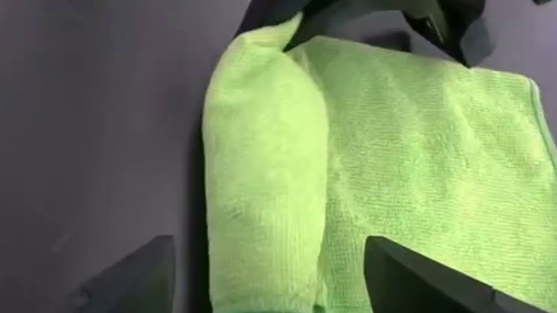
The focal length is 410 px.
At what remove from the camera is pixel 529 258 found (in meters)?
0.220

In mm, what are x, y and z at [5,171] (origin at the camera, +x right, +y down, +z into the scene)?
(-106, 5, 149)

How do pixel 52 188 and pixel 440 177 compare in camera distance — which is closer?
pixel 52 188

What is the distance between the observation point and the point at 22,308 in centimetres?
13.1

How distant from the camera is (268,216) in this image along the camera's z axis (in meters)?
0.147

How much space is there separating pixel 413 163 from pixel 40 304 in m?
0.178

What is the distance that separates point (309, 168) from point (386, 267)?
0.258 feet

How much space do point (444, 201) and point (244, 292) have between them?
4.80 inches

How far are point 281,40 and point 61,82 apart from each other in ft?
0.328

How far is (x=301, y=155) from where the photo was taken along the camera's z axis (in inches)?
6.50

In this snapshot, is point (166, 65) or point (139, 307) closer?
point (139, 307)

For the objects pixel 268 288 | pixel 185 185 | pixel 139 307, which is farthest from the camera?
pixel 185 185

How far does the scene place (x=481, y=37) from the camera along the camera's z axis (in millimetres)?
221

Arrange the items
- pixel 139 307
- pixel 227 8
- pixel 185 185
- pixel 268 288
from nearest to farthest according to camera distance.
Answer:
pixel 139 307, pixel 268 288, pixel 185 185, pixel 227 8

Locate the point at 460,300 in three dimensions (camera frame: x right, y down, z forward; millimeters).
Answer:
(32, 26, 75)

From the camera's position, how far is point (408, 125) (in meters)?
0.224

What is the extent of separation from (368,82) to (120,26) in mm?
131

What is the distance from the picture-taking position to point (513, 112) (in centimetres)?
26.3

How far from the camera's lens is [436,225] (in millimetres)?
205

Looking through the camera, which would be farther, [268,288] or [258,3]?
[258,3]

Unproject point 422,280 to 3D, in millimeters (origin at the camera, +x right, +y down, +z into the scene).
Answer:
(27, 24, 80)

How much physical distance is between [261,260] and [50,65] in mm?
127

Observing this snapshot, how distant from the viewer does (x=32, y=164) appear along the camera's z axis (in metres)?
0.154
